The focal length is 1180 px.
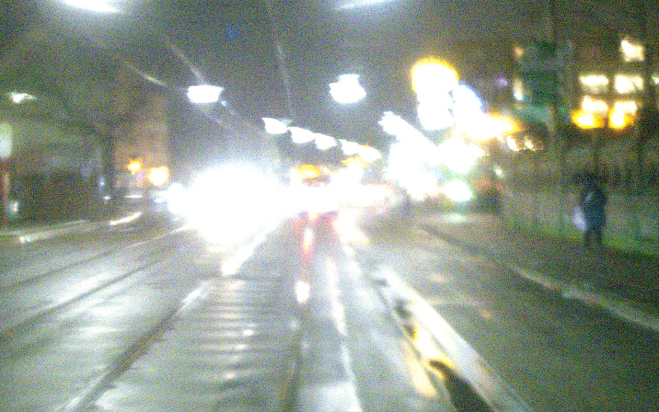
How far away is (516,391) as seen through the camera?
9.01 metres

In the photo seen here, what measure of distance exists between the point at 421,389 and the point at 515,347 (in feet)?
8.69

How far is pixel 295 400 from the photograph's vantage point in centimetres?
859

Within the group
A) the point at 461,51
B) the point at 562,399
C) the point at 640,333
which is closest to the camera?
the point at 562,399

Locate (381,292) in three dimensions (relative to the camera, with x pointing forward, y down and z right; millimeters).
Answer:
(17736, 1351, 816)

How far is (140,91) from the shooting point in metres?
58.3

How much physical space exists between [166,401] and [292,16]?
27.6m

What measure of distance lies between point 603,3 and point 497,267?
855 cm

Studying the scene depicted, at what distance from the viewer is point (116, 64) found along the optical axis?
180 feet

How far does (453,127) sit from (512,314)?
53.0 metres

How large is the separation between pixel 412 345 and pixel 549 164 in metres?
22.3

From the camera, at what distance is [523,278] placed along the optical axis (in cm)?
2150

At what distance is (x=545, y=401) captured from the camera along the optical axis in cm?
854

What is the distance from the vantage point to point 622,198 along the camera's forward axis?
25225 millimetres

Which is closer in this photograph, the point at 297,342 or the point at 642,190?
the point at 297,342

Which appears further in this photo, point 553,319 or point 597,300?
point 597,300

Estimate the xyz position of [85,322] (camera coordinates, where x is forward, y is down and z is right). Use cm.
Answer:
(1329, 135, -273)

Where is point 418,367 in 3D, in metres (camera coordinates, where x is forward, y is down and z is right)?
(10.39, 1.45, 0.81)

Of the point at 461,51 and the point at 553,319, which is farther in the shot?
the point at 461,51

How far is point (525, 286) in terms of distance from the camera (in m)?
20.0

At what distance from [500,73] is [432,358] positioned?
48.4 meters

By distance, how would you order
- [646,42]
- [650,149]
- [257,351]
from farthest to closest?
1. [646,42]
2. [650,149]
3. [257,351]

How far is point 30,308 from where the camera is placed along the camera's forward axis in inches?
605
